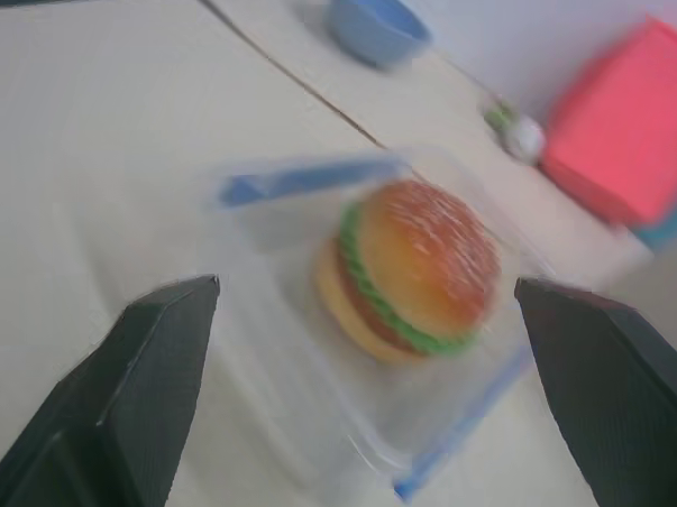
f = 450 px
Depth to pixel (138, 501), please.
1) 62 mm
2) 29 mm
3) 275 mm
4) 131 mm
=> 1
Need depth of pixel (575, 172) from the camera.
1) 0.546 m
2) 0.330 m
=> 1
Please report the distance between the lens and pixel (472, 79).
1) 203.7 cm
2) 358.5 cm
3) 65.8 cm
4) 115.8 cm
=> 3
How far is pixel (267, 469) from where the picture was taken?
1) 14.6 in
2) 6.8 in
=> 2
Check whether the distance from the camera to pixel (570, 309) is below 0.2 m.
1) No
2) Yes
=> 2
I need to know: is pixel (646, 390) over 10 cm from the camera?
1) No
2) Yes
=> 1
